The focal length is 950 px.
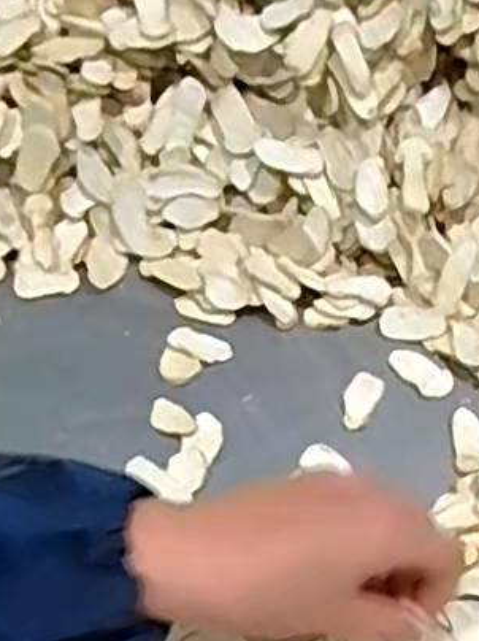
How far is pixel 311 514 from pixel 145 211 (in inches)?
10.83

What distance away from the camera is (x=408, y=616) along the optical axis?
0.38m

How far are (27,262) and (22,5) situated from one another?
0.14 metres

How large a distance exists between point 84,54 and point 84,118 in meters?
0.03

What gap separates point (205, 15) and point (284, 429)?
0.774 feet

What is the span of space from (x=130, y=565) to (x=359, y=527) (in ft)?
0.29

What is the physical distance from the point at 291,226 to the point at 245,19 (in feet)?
0.37

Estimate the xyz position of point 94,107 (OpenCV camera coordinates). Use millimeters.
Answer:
(-82, -118, 586)

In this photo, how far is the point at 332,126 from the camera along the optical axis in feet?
1.93

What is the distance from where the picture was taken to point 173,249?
58.4cm

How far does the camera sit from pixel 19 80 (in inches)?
22.90

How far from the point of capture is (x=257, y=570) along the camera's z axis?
1.146ft

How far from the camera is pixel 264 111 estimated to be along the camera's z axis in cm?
59.5

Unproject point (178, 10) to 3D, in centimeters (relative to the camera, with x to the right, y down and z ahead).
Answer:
(-3.3, -16.8, 57.8)

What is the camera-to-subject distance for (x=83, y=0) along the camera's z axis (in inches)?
23.05

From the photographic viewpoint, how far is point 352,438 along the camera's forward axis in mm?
514

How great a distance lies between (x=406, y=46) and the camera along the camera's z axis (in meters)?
0.56

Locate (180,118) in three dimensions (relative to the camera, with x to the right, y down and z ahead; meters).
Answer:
(-0.033, -0.113, 0.588)
